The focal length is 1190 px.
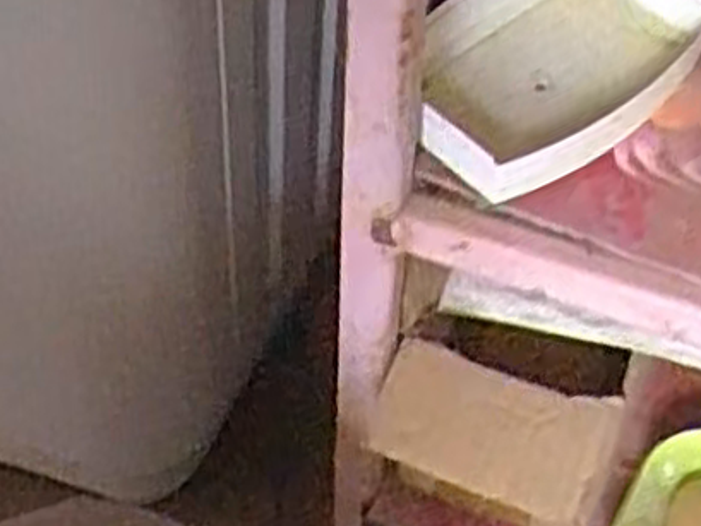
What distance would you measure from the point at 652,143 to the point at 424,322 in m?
0.119

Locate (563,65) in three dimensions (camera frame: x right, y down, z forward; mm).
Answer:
(76, -70, 420)

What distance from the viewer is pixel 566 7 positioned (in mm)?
432

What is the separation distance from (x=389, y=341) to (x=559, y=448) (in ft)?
0.242

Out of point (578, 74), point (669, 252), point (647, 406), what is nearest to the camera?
point (669, 252)

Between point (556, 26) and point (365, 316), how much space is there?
0.127 metres

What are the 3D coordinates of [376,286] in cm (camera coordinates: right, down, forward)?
(0.9, 0.9, 42.5)

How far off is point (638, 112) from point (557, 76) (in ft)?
0.126

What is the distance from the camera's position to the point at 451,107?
407mm

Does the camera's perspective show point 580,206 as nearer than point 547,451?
Yes

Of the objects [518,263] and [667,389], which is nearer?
[518,263]

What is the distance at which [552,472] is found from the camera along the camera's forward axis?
1.398 ft

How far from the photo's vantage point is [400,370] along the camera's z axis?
0.447 m

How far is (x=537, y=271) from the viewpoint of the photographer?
0.379m

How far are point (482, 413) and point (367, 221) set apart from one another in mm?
94

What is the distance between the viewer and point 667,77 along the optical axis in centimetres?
39.8

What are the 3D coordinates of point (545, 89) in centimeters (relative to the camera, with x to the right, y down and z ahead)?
(6.9, -6.1, 41.2)

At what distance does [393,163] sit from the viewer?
36.4cm

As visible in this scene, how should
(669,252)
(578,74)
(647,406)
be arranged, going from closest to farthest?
(669,252), (578,74), (647,406)

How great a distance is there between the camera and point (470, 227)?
1.261 feet

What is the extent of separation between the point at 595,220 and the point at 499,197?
35 millimetres

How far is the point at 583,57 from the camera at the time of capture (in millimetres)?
421

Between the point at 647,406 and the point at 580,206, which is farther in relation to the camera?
the point at 647,406
